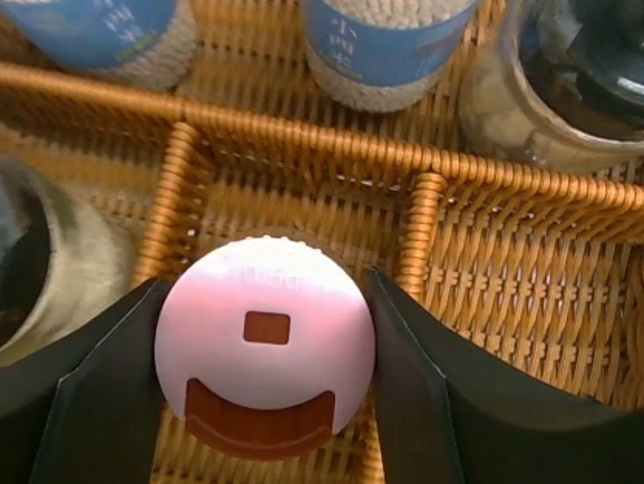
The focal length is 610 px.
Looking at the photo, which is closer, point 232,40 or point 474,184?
point 474,184

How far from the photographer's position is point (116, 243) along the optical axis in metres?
0.218

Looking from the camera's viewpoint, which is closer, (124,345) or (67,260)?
(124,345)

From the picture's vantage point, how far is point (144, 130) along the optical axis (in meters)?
0.220

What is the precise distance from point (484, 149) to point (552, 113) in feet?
0.210

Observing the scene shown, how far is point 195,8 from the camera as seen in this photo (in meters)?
0.257

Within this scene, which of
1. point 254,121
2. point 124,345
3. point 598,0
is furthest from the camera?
point 254,121

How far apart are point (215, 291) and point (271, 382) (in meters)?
0.022

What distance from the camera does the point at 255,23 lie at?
0.843ft

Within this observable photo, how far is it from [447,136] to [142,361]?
175 mm

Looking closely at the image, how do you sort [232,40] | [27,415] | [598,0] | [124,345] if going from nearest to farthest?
[27,415] < [124,345] < [598,0] < [232,40]

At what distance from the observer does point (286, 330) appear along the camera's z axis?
12.4cm

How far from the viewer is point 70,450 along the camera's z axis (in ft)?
0.259

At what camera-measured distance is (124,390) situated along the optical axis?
10.4cm

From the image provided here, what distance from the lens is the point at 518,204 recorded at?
220 millimetres

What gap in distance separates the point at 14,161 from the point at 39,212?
0.051 feet

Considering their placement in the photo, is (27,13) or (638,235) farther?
(638,235)

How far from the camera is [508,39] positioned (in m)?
0.169

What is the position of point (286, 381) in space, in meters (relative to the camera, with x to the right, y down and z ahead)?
(-0.007, 0.028, 0.125)

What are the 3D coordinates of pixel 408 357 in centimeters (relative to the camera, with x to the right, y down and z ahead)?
(1.3, 1.8, 9.6)

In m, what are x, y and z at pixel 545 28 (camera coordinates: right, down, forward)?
(0.055, -0.052, 0.149)

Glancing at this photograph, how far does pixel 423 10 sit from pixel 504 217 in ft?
0.355

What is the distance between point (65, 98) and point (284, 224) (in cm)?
9.6
